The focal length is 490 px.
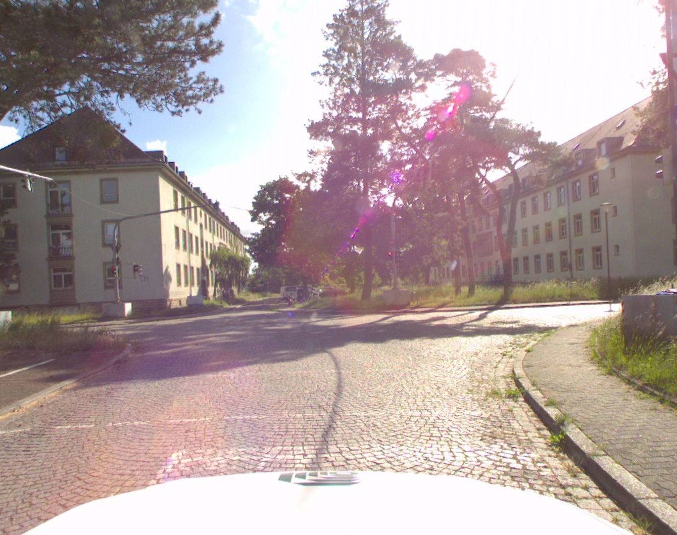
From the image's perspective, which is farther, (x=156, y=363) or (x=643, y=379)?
(x=156, y=363)

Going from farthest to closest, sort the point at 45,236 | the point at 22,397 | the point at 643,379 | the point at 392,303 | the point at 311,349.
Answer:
the point at 45,236
the point at 392,303
the point at 311,349
the point at 22,397
the point at 643,379

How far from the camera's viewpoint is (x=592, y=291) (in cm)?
3001

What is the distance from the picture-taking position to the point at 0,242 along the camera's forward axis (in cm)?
3682

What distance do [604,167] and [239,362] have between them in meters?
47.4

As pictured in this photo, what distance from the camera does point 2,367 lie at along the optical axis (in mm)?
10103

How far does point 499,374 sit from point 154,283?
36.2 meters

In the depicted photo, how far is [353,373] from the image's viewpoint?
8.34 m

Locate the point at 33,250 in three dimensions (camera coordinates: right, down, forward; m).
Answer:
(-25.21, -1.37, 38.96)

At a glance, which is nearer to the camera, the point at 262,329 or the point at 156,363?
the point at 156,363

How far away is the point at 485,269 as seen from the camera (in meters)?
76.8

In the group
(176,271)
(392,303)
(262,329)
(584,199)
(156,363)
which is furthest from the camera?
(584,199)

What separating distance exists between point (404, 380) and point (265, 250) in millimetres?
42286

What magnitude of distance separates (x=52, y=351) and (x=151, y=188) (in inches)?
1199

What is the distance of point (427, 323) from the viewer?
18.5m

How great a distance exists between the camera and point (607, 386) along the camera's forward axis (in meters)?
6.59

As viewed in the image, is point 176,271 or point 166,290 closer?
point 166,290

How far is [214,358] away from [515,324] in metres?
10.7

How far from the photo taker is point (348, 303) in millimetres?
32468

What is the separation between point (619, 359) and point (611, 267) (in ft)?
146

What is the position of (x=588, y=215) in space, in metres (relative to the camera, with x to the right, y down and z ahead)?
(24.43, -5.00, 50.07)

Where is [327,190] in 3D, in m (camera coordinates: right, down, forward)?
(-0.98, -5.43, 35.31)

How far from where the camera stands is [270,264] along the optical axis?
48036 mm
